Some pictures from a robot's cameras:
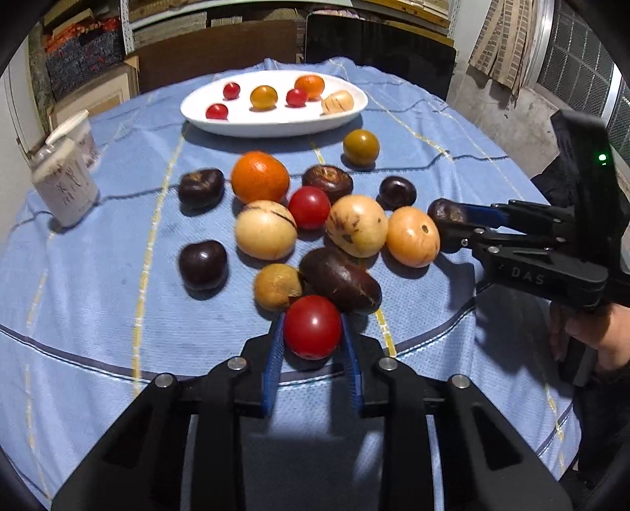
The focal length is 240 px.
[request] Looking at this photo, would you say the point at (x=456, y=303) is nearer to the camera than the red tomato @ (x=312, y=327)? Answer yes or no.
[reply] no
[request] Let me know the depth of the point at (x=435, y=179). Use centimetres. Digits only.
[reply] 22.6
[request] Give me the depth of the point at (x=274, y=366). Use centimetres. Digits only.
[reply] 8.1
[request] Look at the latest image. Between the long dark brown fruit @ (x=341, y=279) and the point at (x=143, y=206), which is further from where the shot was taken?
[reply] point at (x=143, y=206)
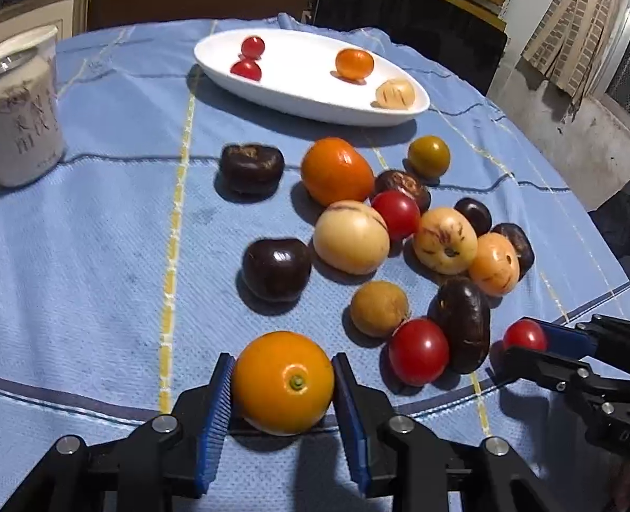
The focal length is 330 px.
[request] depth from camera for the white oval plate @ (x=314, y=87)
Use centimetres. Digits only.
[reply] 31.8
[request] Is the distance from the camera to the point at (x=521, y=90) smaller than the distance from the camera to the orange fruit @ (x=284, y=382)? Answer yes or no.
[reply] no
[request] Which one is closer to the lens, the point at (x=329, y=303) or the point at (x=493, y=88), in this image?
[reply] point at (x=329, y=303)
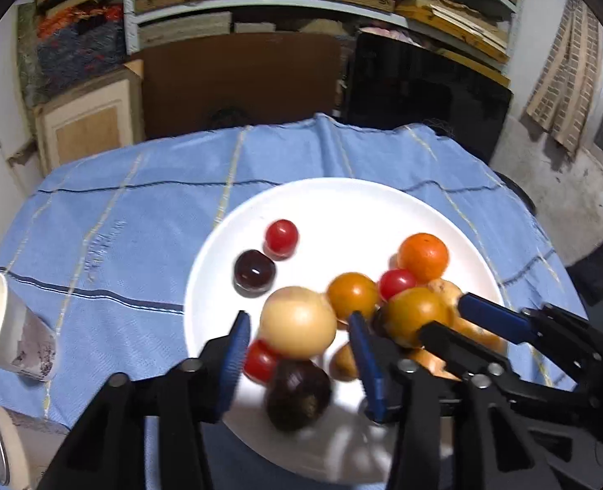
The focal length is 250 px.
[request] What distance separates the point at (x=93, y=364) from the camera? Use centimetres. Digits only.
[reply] 13.5
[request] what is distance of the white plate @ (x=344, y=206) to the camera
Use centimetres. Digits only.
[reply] 24.7
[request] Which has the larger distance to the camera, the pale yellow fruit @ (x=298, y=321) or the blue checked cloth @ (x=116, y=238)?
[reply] blue checked cloth
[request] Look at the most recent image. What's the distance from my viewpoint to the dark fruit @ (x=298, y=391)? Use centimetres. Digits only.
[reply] 11.7
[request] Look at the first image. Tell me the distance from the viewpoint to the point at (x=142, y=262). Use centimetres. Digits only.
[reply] 15.1
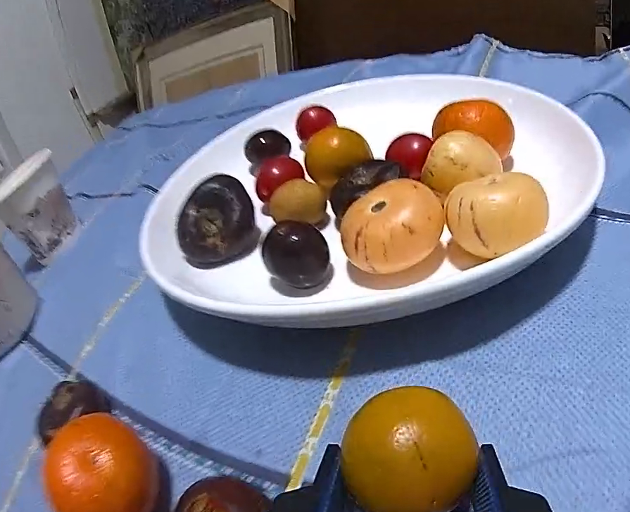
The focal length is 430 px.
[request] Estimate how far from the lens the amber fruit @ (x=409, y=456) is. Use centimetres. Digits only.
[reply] 9.0
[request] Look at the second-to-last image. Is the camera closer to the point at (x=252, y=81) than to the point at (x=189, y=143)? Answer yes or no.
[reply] no
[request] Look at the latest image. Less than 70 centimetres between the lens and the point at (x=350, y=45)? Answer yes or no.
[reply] no
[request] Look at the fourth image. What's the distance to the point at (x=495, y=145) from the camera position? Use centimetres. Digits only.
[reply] 21.3
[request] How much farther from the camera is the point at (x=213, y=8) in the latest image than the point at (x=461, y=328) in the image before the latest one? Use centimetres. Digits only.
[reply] 118.4
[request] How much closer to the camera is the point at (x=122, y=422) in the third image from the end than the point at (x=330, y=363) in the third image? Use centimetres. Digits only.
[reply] 6.0
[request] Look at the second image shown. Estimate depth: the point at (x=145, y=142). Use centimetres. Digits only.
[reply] 20.8
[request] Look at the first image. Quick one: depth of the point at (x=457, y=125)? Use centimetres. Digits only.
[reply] 33.0
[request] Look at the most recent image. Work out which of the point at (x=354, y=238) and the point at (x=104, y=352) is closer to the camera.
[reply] point at (x=354, y=238)
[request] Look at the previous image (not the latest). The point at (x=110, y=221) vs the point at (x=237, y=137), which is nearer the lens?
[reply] point at (x=110, y=221)
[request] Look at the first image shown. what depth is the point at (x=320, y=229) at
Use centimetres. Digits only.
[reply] 17.8
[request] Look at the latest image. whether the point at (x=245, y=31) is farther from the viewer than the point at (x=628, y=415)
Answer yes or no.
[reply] yes
